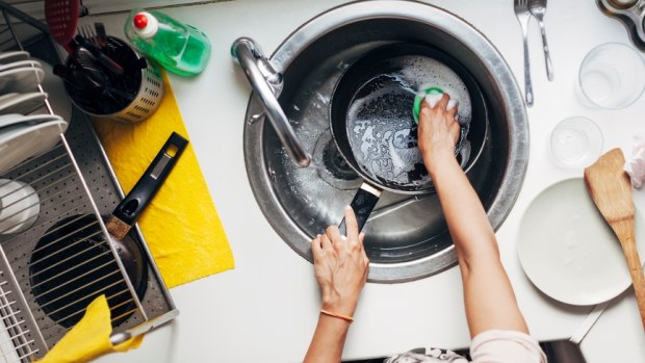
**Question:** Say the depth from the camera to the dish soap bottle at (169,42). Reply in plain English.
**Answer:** It's about 103.9 centimeters away.

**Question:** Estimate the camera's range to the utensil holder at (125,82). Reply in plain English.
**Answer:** The utensil holder at (125,82) sits about 101.1 centimeters away.

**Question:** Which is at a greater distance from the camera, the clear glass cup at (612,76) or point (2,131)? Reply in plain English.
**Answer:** The farther one is the clear glass cup at (612,76).

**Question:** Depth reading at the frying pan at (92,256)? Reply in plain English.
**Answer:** Looks like 105.6 centimeters.

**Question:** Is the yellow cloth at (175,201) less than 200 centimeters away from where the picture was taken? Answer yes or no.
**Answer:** Yes

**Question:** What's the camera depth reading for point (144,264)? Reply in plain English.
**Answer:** 107.4 centimeters, roughly.

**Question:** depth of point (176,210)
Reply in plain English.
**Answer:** Looks like 109.2 centimeters.

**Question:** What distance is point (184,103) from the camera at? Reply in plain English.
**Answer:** 109.9 centimeters, roughly.

